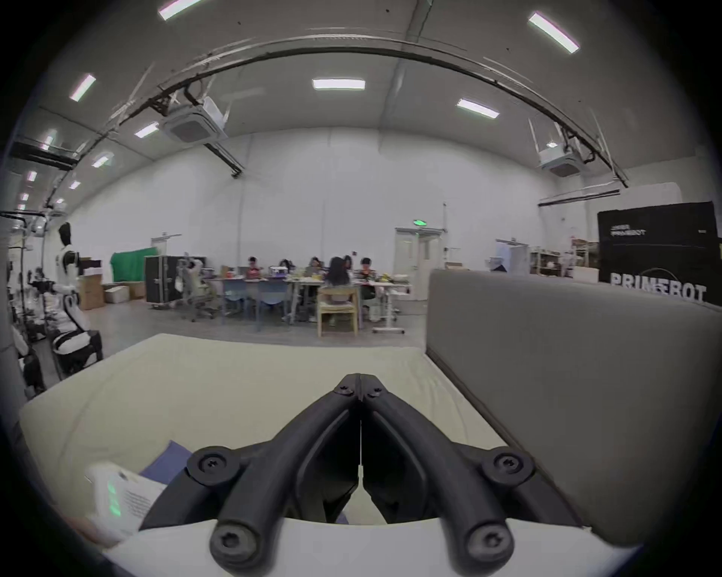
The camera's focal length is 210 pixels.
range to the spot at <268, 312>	4.36 m.
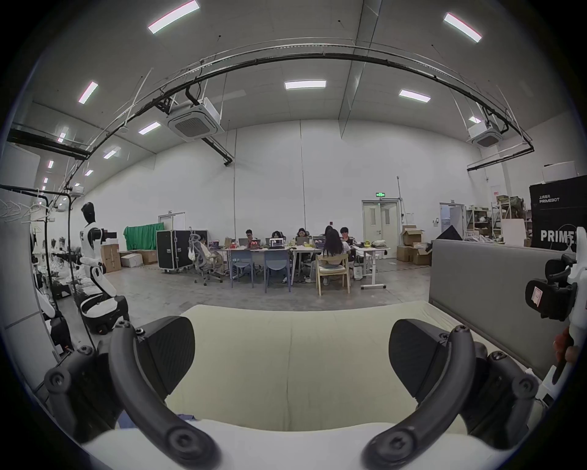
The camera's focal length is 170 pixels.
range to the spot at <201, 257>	3.50 m.
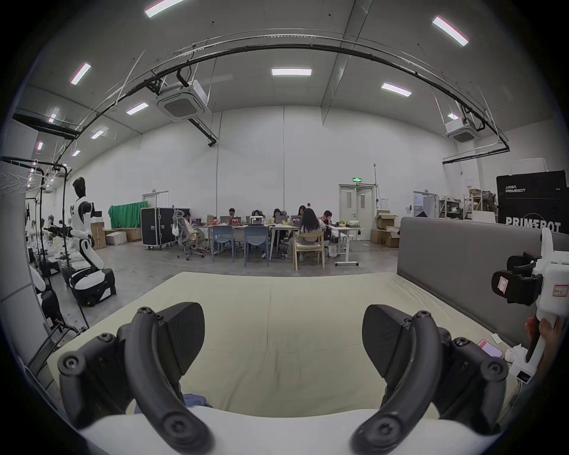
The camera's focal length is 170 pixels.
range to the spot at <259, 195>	6.05 m.
